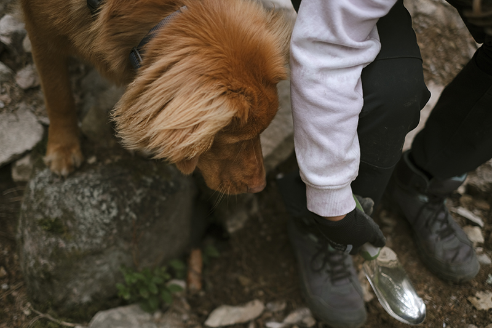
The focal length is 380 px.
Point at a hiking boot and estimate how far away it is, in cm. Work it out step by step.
Location: (433, 221)
Opposite edges: (401, 157), (464, 280)
Apparent size = sqrt((464 - 401)**2 + (280 - 157)**2) = 138 px
Physical size ~ 27.9 cm
Distance = focal length * physical size / apparent size = 380 * 27.9 / 138 = 76.8 cm
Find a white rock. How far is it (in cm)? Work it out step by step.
Location: (133, 319)
Opposite edges: (92, 319), (184, 325)
Apparent size = sqrt((184 - 92)**2 + (325 - 319)**2) = 92 px
Physical size ~ 17.6 cm
Distance = focal length * physical size / apparent size = 380 * 17.6 / 92 = 72.7 cm
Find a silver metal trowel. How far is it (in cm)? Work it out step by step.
Location: (391, 283)
Opposite edges: (354, 197), (416, 324)
Apparent size = sqrt((416 - 354)**2 + (324 - 197)**2) = 141 px
Physical size ~ 24.8 cm
Distance = focal length * physical size / apparent size = 380 * 24.8 / 141 = 66.8 cm
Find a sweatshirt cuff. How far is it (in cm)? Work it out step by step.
Location: (329, 200)
Opposite edges: (307, 199), (355, 202)
Apparent size = sqrt((355 - 307)**2 + (202 - 199)**2) = 48 px
Physical size ~ 6.7 cm
Distance = focal length * physical size / apparent size = 380 * 6.7 / 48 = 53.0 cm
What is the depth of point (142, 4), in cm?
50.0
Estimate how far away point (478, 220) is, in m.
0.838
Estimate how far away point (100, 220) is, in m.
0.722
